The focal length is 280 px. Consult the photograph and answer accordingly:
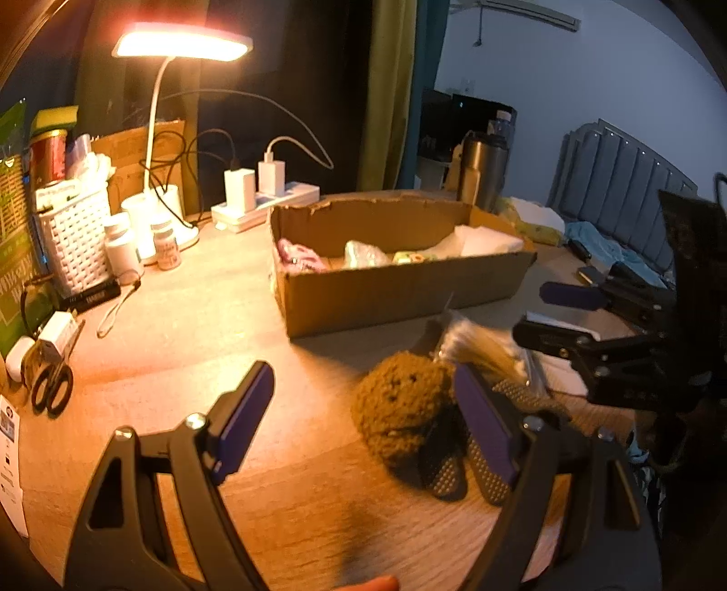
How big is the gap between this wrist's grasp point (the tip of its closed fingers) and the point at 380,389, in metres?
0.032

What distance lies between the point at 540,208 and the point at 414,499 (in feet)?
1.675

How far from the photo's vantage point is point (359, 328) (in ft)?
0.769

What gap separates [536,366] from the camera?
0.206m

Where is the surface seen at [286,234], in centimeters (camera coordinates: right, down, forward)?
(-7.7, -6.2, 27.8)

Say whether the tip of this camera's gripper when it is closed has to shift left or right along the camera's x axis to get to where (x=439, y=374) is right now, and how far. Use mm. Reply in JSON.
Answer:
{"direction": "right", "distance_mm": 48}

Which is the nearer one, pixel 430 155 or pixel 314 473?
pixel 314 473

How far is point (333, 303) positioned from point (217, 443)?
144 millimetres

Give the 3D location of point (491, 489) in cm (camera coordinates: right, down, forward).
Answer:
(7.7, 11.5, 12.1)

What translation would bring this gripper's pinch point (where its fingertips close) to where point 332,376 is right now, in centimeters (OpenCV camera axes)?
(-2.0, 2.4, 6.2)

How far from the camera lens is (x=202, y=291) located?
0.250m

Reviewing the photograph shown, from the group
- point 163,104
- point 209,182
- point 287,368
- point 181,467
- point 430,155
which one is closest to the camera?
point 181,467

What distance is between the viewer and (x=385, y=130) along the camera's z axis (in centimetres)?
87.9

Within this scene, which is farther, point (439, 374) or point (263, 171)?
point (263, 171)

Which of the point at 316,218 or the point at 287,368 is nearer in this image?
the point at 287,368

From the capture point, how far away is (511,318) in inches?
10.39

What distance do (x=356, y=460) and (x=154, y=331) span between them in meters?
0.199

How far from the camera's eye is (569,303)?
0.177m

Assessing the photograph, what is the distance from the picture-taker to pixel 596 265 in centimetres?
40.3

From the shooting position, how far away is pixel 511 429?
6.7cm

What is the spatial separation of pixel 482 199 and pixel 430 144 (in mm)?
1290

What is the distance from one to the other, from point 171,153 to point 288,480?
0.433m

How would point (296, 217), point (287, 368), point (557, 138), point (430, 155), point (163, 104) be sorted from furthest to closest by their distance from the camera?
point (557, 138) → point (430, 155) → point (163, 104) → point (296, 217) → point (287, 368)

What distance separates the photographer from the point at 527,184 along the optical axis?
67.72 inches

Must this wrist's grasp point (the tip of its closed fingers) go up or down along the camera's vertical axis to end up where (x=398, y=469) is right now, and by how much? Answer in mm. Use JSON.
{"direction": "down", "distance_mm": 68}

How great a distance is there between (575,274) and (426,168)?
3.241 ft

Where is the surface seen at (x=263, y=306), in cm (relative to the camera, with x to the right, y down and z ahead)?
(-9.0, 1.1, 24.5)
